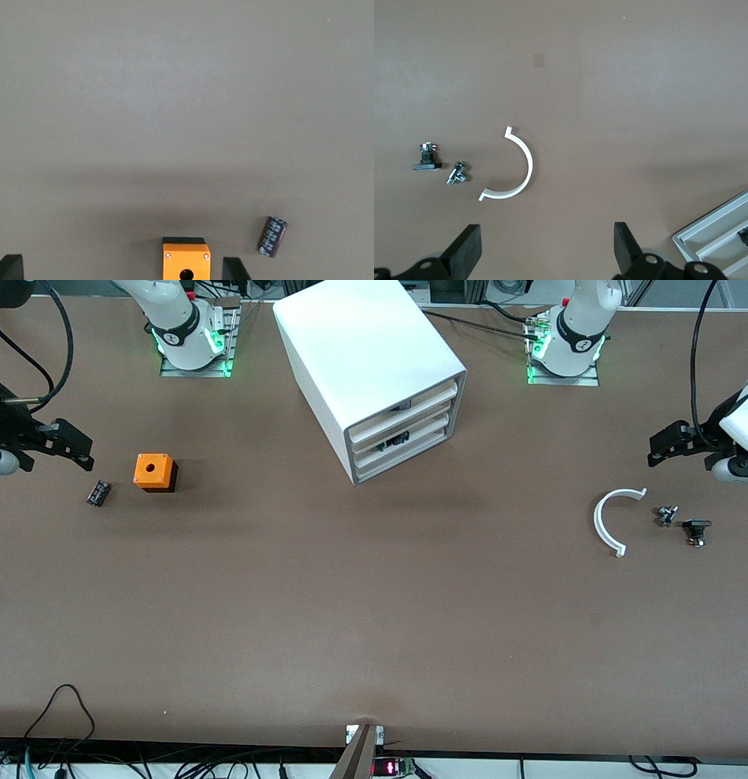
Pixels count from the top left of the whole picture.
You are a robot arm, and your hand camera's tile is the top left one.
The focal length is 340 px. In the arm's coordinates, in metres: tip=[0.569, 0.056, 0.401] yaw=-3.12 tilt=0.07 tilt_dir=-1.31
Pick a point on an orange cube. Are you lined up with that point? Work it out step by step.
Orange cube: at (187, 271)
Going straight down, the gripper lands at: (143, 164)
Gap right in the image ≈ 0.067 m
Gap up in the image ≈ -0.167 m
Image right, in the arm's axes = (cos(yaw), sin(yaw)) = (cos(-3.12), sin(-3.12)) = (-1.000, -0.022)
Image up, in the arm's axes = (-sin(yaw), cos(yaw)) = (0.022, -1.000)
Move = gap right × image right + gap up × image up = 0.067 × (-1.000, -0.022) + (-0.167) × (0.022, -1.000) = (-0.071, 0.166) m
Target = tip + move = (0.569, 0.056) + (-0.071, 0.166) = (0.498, 0.222) m
Length of the move = √((-0.071)² + 0.166²) = 0.181 m
Lined up (within 0.02 m)? 0.181 ≥ 0.02, so no
